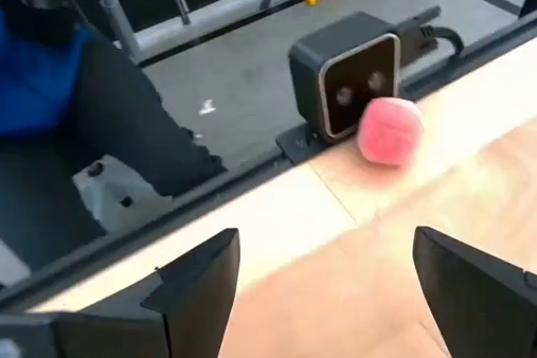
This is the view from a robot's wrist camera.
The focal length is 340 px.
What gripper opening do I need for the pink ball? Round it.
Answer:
1 in
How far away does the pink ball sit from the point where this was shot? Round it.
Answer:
6 in
